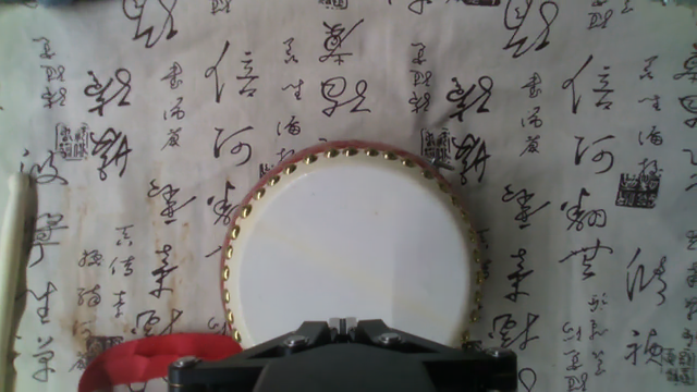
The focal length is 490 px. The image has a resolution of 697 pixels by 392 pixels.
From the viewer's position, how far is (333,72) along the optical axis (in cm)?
41.3

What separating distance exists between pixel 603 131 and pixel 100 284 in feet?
1.447

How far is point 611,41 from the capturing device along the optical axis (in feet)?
1.364

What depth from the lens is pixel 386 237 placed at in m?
0.301

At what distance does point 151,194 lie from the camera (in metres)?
0.414

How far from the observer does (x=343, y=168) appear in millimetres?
302

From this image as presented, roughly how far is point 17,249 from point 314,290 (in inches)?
10.92

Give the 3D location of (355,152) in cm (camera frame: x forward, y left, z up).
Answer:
(30.8, -0.2, 2.4)

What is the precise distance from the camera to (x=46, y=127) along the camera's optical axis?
412 mm

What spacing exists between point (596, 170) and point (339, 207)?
0.805ft

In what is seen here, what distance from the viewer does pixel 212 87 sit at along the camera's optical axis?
41.5 cm

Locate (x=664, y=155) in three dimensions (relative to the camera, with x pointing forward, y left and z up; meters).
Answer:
(0.416, -0.263, 0.030)

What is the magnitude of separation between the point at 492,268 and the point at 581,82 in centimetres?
17.4

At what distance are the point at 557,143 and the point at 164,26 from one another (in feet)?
1.117

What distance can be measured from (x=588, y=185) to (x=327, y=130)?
0.226 meters

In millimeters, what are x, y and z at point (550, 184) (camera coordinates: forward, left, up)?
(419, -169, 6)

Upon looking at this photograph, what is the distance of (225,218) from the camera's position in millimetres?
415

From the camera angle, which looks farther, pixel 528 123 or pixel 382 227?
pixel 528 123

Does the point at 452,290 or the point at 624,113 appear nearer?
the point at 452,290

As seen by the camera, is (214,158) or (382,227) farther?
(214,158)

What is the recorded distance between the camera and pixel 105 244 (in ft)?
1.352
